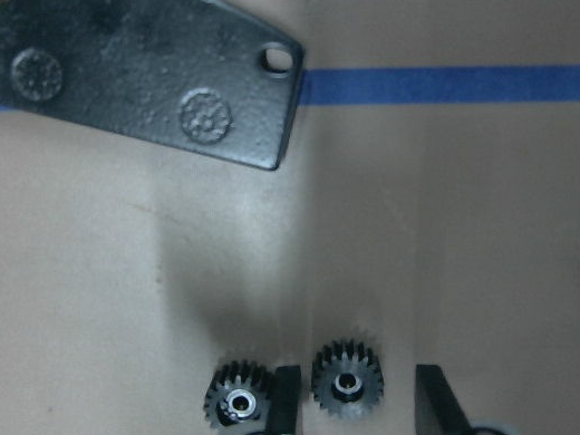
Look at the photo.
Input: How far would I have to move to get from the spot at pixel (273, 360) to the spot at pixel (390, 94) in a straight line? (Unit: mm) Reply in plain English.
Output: The direct distance between the spot at pixel (273, 360) and the spot at pixel (390, 94) works out to 89 mm.
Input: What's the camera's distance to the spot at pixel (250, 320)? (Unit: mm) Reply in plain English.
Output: The camera's distance to the spot at pixel (250, 320) comes out to 161 mm.
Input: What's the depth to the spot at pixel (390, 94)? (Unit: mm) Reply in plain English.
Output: The spot at pixel (390, 94) appears at a camera distance of 145 mm.
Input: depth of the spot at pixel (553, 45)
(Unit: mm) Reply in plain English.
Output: In camera coordinates, the spot at pixel (553, 45) has a depth of 140 mm.
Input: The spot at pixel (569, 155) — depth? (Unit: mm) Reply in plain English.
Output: The distance from the camera to the spot at pixel (569, 155) is 146 mm.
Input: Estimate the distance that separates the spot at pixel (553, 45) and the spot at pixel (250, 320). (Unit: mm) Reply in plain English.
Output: The 3D distance between the spot at pixel (553, 45) and the spot at pixel (250, 320) comes to 119 mm.
